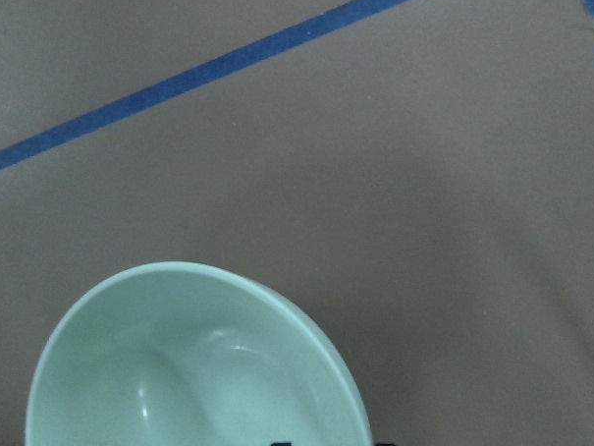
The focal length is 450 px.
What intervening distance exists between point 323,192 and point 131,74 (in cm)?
11.4

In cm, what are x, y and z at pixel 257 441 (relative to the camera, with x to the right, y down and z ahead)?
(-1.7, 9.6, 19.9)

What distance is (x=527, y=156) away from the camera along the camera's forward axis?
189mm

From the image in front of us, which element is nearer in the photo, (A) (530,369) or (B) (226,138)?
(A) (530,369)

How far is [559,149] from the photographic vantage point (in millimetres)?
187

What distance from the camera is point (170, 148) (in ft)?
0.725

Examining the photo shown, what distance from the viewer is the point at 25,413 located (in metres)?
0.233

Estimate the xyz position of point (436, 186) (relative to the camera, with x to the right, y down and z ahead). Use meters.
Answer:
(0.060, -0.016, 0.196)

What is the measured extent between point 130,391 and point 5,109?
6.42 inches

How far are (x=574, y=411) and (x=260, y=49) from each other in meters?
0.206

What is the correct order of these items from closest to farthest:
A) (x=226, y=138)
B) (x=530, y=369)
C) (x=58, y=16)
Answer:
(x=530, y=369) < (x=226, y=138) < (x=58, y=16)

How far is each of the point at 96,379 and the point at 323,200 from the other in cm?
12.5

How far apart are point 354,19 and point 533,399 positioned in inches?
7.08

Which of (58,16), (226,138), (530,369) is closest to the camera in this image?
(530,369)

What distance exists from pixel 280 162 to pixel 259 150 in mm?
12

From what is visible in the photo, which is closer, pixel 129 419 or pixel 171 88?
pixel 129 419

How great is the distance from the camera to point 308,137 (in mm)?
207

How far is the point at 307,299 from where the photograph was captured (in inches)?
8.09

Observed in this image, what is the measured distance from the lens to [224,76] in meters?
0.216

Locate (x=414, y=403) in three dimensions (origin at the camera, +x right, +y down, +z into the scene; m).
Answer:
(0.051, 0.078, 0.196)

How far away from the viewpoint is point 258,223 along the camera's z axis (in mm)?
211

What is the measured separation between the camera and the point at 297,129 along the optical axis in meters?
0.209
